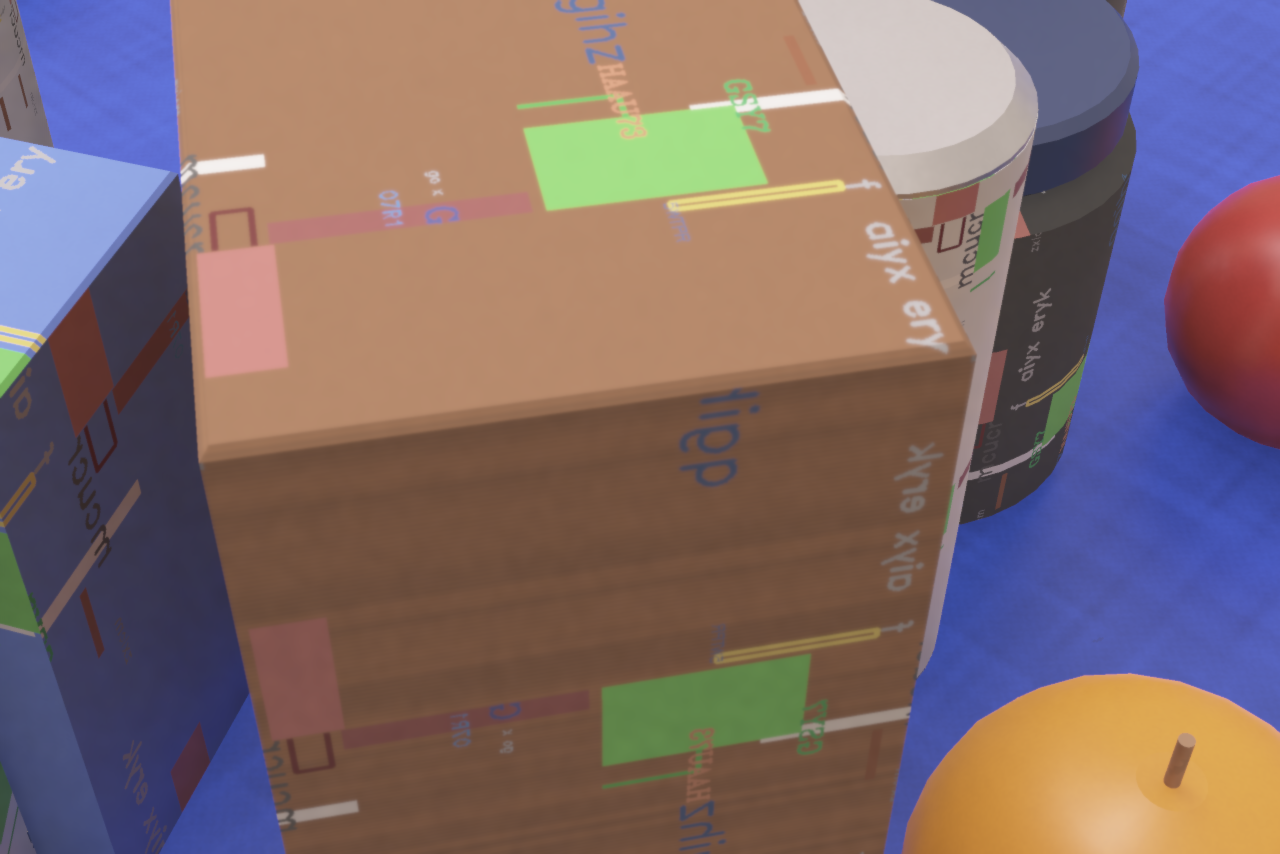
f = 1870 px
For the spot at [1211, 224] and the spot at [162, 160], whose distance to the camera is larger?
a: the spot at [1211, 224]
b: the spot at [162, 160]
b: the spot at [162, 160]
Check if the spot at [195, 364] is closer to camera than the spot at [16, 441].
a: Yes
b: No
a: Yes
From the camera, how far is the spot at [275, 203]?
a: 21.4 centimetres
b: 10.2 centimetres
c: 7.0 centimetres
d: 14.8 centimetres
d: 14.8 centimetres
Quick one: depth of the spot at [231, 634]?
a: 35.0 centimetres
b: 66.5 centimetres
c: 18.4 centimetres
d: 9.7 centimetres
a: 35.0 centimetres
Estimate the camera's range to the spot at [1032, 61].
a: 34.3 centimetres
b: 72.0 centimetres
a: 34.3 centimetres
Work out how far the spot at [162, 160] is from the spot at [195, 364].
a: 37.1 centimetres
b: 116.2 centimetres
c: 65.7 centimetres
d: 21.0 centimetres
a: 37.1 centimetres
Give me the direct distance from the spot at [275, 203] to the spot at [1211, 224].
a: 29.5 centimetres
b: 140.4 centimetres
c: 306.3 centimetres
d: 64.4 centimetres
a: 29.5 centimetres
